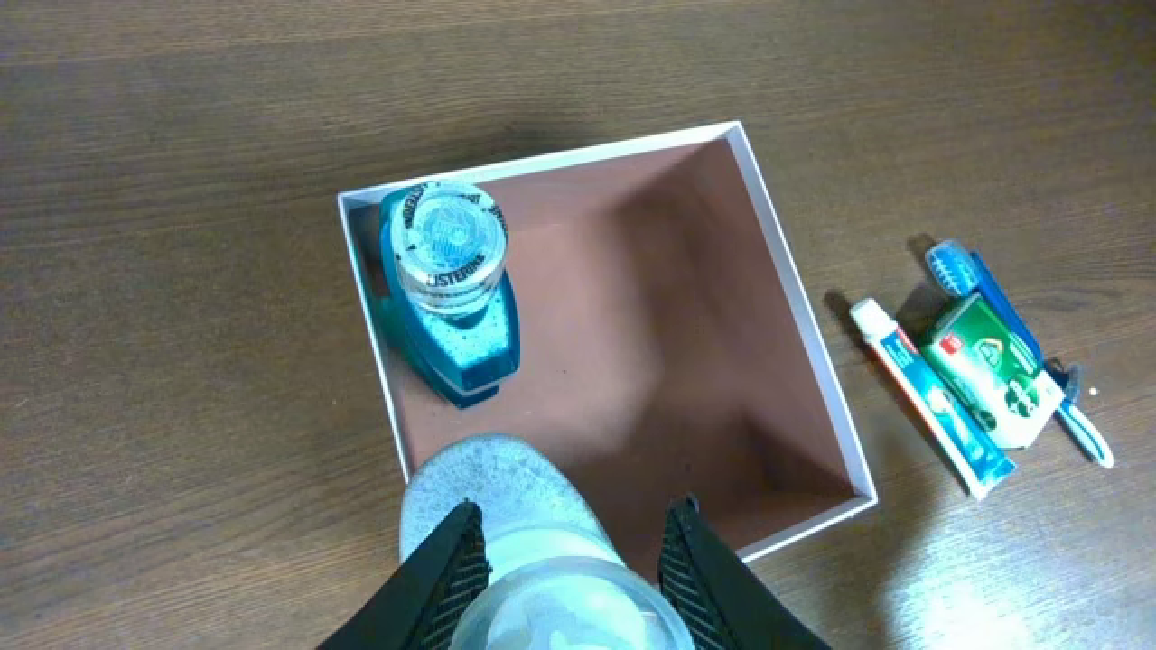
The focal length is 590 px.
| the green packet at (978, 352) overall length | 90 mm |
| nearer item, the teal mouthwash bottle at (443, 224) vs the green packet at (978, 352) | the teal mouthwash bottle |
